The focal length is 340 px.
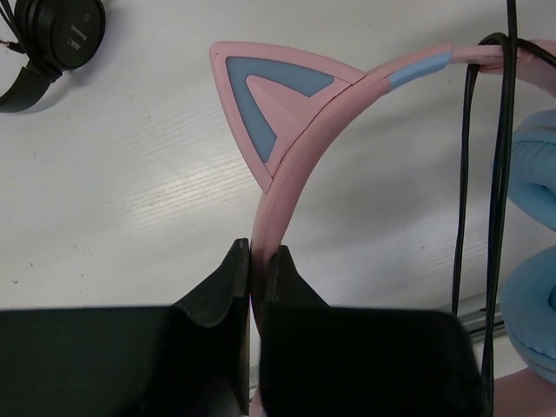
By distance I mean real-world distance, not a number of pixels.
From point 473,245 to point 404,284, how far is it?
72 millimetres

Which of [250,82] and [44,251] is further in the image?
[44,251]

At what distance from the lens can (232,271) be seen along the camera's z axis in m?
0.10

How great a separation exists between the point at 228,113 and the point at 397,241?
0.800ft

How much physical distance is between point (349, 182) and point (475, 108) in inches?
5.05

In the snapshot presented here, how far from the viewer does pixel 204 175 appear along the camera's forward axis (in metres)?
0.32

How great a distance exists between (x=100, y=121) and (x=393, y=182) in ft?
0.92

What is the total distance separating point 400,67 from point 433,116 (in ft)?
0.71

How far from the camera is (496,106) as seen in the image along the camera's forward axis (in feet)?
0.98

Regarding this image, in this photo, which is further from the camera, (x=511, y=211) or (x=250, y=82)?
(x=511, y=211)

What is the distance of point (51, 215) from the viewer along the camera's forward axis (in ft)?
1.09

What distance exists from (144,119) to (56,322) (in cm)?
31.7

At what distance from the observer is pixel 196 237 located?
328 millimetres

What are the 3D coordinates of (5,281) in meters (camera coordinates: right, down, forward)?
(-0.277, 0.071, 0.343)

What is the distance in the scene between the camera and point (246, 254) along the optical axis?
0.12 meters

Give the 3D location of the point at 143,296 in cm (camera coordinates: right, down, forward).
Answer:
(-13.3, 8.4, 33.8)

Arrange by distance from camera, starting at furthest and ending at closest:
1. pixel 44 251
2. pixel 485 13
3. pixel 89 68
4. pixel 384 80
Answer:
pixel 44 251, pixel 89 68, pixel 485 13, pixel 384 80

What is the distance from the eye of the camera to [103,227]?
331mm

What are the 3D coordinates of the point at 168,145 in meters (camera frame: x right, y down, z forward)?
(-0.102, -0.062, 0.318)

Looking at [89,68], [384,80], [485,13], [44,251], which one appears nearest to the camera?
[384,80]

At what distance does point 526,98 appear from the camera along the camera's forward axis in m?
0.30

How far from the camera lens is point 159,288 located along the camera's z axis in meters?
0.34

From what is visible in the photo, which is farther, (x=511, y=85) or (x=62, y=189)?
(x=62, y=189)
